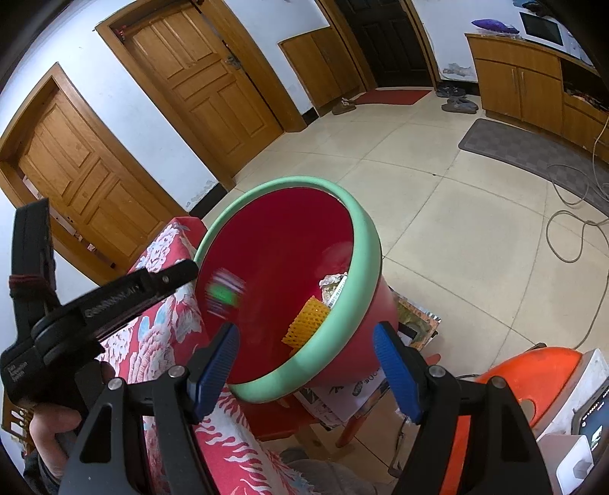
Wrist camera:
From this vantage point, how far off is the spot at pixel (203, 92)? Round it.
Answer:
5 ft
What is the range offset of the spot at pixel (423, 96) behind the spot at pixel (442, 295)? Round it.
Answer:
3 ft
How far is the spot at pixel (445, 110) from where the picture was taken? Round it.
Answer:
4 ft
the depth at the spot at pixel (238, 102)? Round it.
Answer:
6 ft
Does the gap between the lens and the spot at pixel (199, 197) exceed 10 ft? Return a boolean.
Answer:
False
